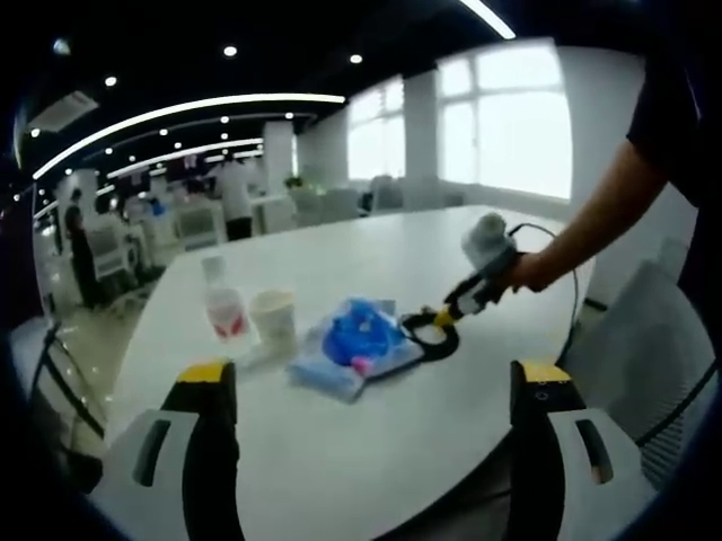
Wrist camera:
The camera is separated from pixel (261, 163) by 5.12 m.
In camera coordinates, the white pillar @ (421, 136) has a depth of 3.01 m.
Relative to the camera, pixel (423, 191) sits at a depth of 1.77 m.
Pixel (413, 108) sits 2.96 m from the camera.
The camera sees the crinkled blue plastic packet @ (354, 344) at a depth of 0.34 m.
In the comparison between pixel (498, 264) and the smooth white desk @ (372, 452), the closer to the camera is the smooth white desk @ (372, 452).
